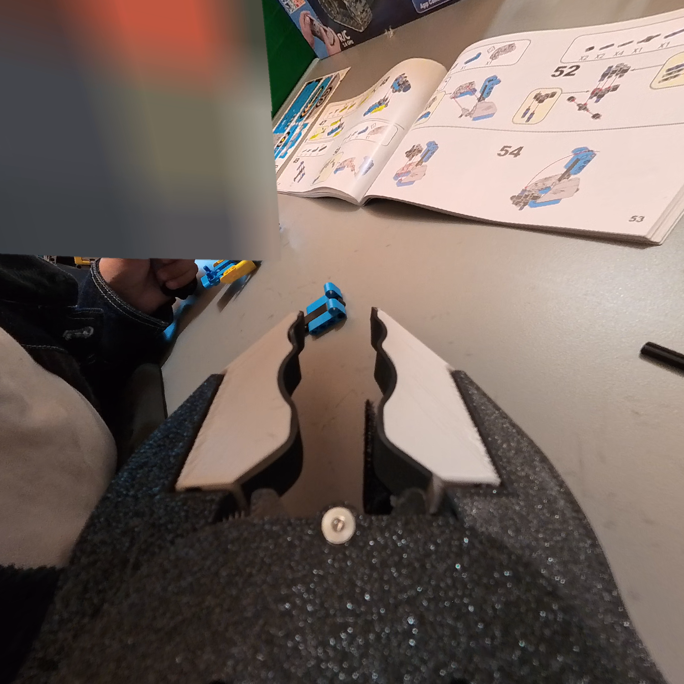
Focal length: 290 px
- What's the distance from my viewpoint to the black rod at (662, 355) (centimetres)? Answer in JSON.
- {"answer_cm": 9.6}
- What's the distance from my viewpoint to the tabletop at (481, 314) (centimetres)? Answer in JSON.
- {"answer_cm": 14.2}
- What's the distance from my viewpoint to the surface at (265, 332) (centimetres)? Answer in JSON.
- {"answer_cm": 25.2}
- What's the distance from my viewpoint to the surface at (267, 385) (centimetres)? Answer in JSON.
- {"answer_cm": 8.8}
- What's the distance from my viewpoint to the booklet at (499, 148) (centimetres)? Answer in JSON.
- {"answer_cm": 16.8}
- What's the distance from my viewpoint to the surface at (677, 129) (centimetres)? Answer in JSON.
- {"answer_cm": 12.1}
